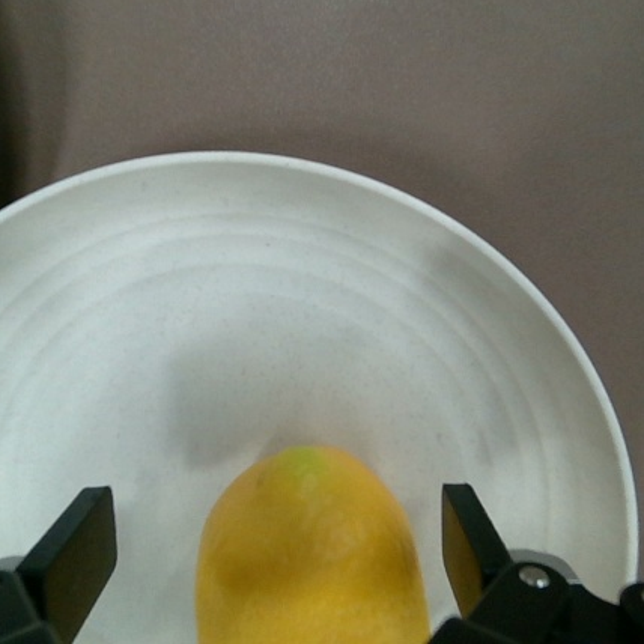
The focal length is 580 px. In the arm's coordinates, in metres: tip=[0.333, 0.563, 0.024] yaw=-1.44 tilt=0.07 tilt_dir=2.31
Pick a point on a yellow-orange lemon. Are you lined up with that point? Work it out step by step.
Yellow-orange lemon: at (313, 560)
Spot straight below the gripper: (278, 497)
Offset right in the picture: about 0.012 m
Offset up in the picture: about -0.003 m
Picture right, in the arm's axes = (cos(yaw), sin(yaw)) = (cos(-1.44), sin(-1.44)) = (0.130, -0.991)
Picture up, in the arm's axes = (-sin(yaw), cos(yaw)) = (0.991, 0.130)
Move = offset right * picture right + offset up * picture up = 0.012 * (0.130, -0.991) + (-0.003) * (0.991, 0.130) = (-0.001, -0.012) m
Goal = tip + move = (0.333, 0.563) + (-0.001, -0.012) = (0.332, 0.551) m
Distance to move = sqrt((-0.001)^2 + (-0.012)^2) = 0.012 m
Lined up (within 0.02 m)? 0.012 < 0.02, so yes
